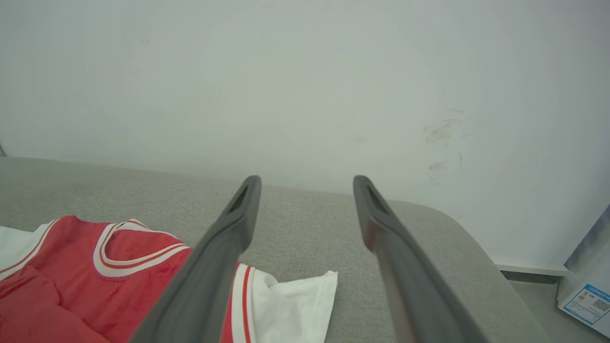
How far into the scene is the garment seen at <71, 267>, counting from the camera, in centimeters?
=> 24.5 centimeters
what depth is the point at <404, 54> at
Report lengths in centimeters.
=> 50.2 centimeters
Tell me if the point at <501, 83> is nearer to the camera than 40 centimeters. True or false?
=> false
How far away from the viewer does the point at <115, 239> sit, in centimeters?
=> 27.5 centimeters
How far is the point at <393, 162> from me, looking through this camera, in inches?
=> 23.8 inches
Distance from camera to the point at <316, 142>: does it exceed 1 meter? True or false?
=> false
